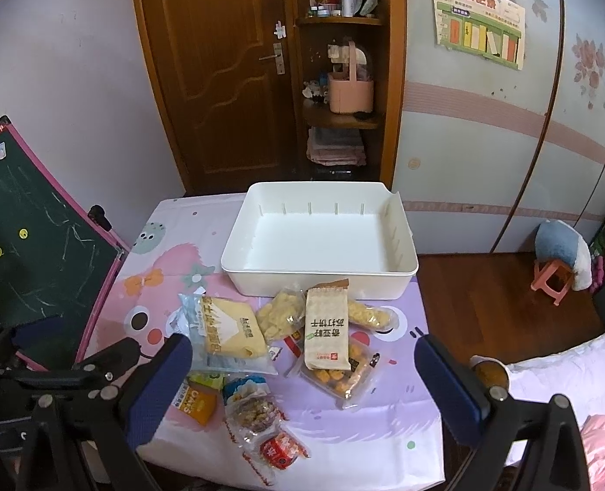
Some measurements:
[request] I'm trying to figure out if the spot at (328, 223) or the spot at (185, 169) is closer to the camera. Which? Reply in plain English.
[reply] Closer: the spot at (328, 223)
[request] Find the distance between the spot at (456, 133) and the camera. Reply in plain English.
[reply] It's roughly 0.856 m from the lens.
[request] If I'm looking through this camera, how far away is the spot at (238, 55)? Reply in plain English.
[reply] Its depth is about 1.186 m.
